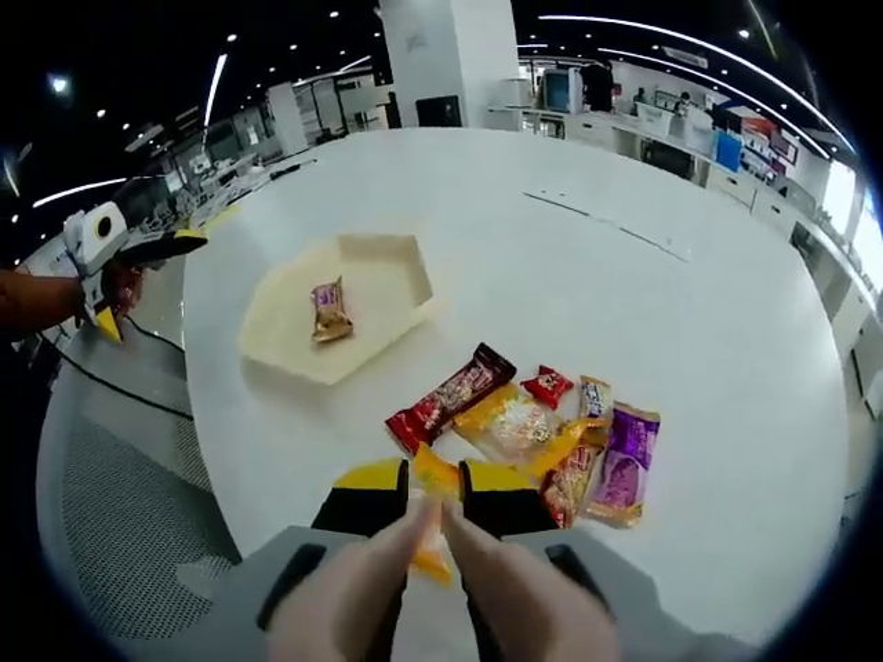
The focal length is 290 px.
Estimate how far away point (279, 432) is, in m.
0.205
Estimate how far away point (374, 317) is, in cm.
27.3
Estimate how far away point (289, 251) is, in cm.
41.5
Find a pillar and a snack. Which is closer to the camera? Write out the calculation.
Pillar: at (290, 120), depth ≈ 429.8 cm
Snack: at (418, 424), depth ≈ 18.9 cm
Compare the depths: 18.9 < 429.8
Closer: snack
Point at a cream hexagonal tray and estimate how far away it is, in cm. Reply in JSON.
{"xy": [388, 290], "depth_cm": 29.7}
